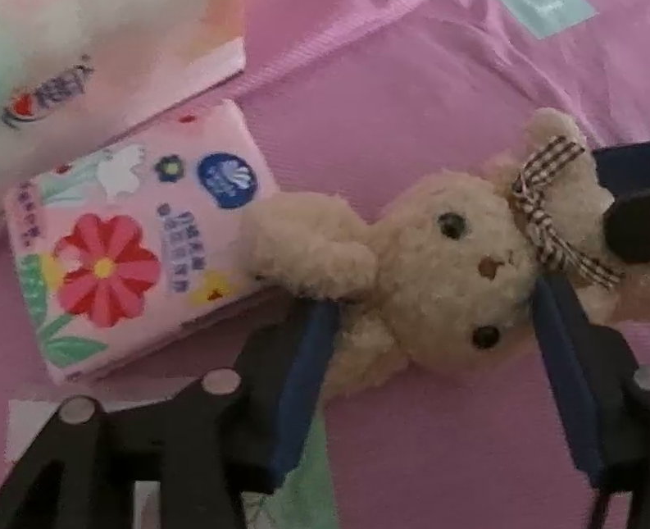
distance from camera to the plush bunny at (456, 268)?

Looks like 4.4 inches.

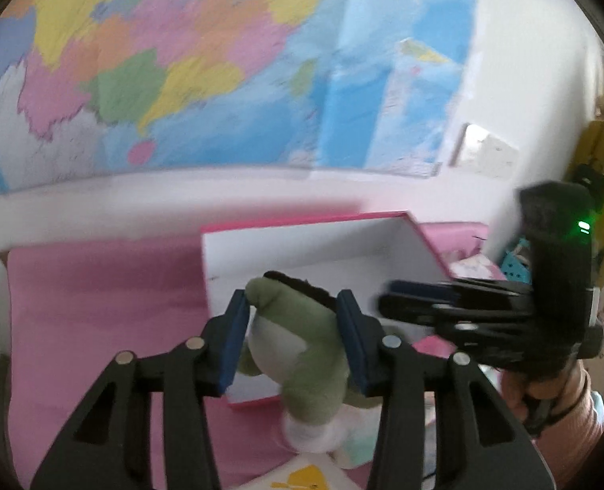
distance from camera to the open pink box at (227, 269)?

Looks like 12.0 inches.

